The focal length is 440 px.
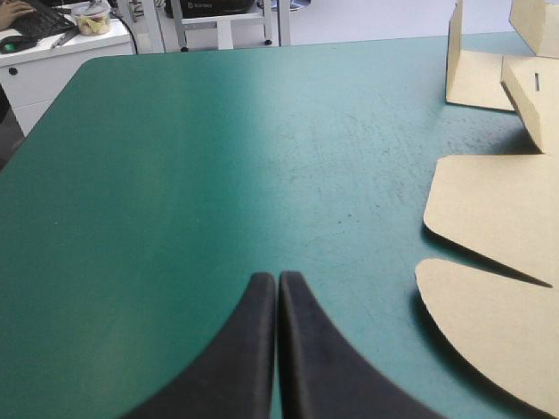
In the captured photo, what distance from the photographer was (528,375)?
0.290 meters

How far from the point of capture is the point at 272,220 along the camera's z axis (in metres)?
0.410

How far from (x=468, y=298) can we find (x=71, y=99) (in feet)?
1.824

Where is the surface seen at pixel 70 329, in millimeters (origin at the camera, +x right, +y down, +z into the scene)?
(-153, 88, 330)

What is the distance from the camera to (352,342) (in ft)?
1.025

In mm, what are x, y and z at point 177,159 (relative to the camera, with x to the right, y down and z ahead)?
(-114, -56, 489)

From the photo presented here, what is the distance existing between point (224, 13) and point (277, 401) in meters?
2.399

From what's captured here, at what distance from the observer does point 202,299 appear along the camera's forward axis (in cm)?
34.5

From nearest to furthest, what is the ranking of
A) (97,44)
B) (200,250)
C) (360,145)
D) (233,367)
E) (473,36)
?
(233,367), (200,250), (360,145), (473,36), (97,44)

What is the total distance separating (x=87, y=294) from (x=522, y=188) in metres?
0.402

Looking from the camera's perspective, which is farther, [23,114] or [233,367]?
[23,114]

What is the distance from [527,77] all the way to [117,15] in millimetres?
1329

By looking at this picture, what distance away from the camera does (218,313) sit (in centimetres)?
33.5

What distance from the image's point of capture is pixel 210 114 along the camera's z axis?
1.850ft

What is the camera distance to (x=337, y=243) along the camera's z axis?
384mm

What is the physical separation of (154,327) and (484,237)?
0.279 m

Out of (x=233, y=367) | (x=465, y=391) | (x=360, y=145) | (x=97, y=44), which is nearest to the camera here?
(x=233, y=367)

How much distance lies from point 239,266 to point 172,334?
76 millimetres

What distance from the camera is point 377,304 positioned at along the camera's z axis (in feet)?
1.101

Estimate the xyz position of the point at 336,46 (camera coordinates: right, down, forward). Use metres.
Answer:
(0.093, -0.268, 0.714)

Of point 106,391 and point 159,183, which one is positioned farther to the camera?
point 159,183

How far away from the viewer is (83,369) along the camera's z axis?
0.306 metres

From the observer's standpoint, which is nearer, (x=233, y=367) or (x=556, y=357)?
(x=233, y=367)
